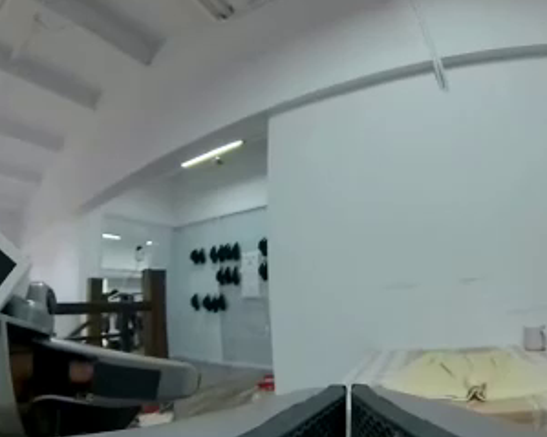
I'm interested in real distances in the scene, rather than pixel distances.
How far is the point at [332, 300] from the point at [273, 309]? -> about 1.1 ft
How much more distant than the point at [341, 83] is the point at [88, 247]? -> about 8.7 ft
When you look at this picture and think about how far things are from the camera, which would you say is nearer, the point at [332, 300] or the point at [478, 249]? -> the point at [478, 249]
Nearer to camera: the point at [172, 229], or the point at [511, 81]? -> the point at [511, 81]
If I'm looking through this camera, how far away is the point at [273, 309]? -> about 4.7 ft
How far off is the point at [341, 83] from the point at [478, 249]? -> about 3.7 ft
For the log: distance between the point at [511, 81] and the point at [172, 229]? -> about 16.9 ft
